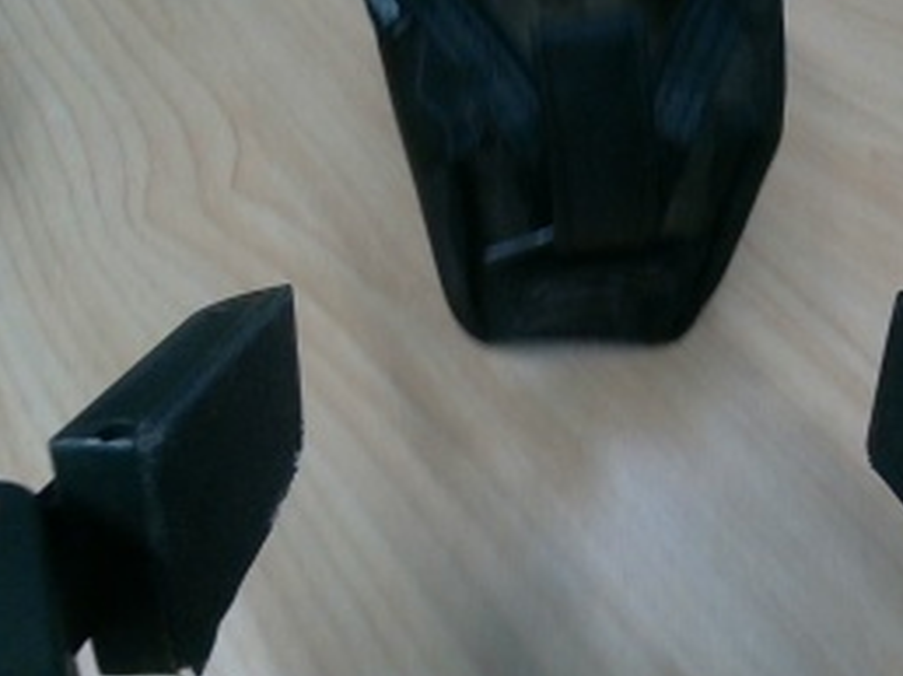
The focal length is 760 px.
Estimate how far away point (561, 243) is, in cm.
15.3
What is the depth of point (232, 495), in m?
0.08
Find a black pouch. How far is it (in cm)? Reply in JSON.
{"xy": [586, 64], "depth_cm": 13.5}
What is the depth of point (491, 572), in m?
0.15
